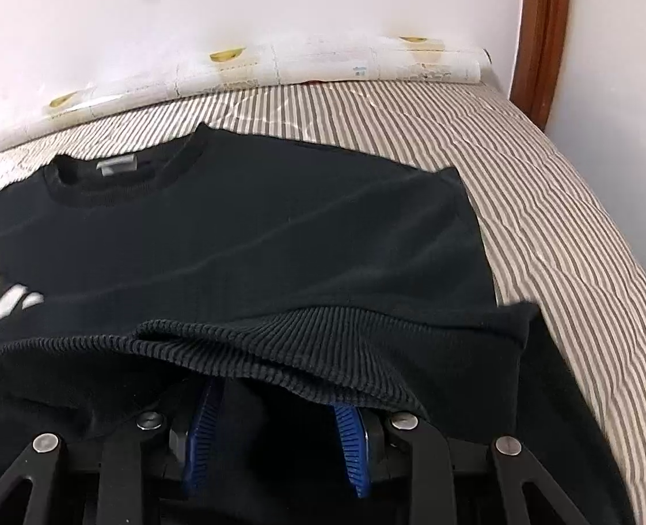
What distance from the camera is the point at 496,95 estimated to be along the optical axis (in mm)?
373

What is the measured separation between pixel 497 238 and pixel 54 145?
48.8 cm

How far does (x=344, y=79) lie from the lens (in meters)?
0.382

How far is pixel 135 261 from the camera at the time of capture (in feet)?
0.651

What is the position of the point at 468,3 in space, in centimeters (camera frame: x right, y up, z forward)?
(20.3, 33.1, 34.2)

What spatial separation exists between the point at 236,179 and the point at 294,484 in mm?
199

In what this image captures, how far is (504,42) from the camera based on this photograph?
1.245 ft

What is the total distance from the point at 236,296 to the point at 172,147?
180 millimetres

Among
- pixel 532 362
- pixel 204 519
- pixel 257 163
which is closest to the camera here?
pixel 204 519

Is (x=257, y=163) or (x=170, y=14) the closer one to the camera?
(x=257, y=163)

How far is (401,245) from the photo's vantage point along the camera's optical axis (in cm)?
19.1

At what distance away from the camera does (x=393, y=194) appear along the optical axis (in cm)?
21.8

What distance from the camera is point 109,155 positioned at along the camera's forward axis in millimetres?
297

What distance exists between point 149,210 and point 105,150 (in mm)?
155

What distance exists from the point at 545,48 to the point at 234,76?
0.424m

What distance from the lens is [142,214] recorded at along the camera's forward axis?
0.226 metres

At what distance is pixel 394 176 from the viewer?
0.772ft

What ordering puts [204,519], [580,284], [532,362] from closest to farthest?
[204,519], [532,362], [580,284]

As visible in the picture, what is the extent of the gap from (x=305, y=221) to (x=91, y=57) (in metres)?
0.422

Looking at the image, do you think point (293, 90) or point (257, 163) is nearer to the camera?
point (257, 163)

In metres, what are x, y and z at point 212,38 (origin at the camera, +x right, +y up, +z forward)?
(-0.131, 0.285, 0.370)

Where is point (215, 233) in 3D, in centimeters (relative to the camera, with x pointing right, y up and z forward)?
(-6.6, 1.8, 21.1)

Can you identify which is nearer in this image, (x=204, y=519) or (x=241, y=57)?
(x=204, y=519)
